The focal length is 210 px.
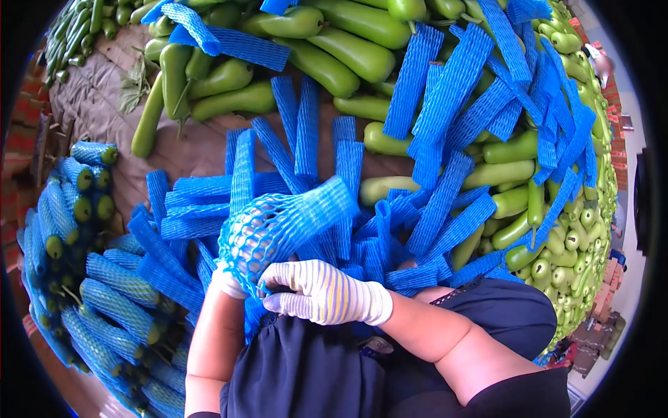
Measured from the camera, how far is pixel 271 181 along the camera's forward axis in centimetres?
40.8

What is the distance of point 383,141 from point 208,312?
43.7 centimetres

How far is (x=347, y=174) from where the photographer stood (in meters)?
0.419

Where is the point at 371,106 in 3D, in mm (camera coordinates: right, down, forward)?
(98, -206, 419)

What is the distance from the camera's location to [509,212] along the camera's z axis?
36.4 cm

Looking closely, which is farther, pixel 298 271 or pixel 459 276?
pixel 459 276

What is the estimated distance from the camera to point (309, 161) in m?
0.403

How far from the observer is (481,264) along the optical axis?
1.469 ft

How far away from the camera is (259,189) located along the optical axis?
0.384 m

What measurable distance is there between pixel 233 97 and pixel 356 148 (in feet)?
0.938

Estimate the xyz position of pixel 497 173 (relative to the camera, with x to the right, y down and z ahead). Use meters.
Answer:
(0.402, -0.066, 0.377)

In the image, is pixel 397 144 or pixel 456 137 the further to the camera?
pixel 397 144

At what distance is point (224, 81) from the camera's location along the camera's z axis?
1.094ft

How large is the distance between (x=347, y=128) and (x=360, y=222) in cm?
20.5

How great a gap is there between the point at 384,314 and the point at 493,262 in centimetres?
47.3

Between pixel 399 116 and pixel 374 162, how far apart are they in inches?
5.15

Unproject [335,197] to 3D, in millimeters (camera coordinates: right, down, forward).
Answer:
(11, -5, 229)

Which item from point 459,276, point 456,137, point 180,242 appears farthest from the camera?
point 459,276

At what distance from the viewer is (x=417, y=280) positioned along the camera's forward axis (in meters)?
0.417

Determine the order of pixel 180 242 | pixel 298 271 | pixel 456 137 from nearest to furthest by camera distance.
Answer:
pixel 298 271 → pixel 456 137 → pixel 180 242

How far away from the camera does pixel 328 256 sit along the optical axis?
1.356 feet

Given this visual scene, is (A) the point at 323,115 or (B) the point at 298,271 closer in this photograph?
(B) the point at 298,271

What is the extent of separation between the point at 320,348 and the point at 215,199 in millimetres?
327
